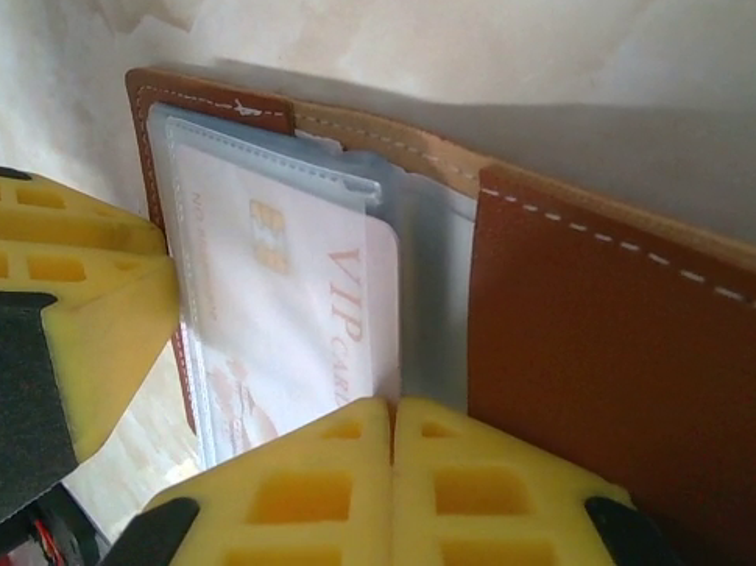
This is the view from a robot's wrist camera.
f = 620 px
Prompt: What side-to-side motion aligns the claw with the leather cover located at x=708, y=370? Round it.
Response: Around 0.03 meters right.

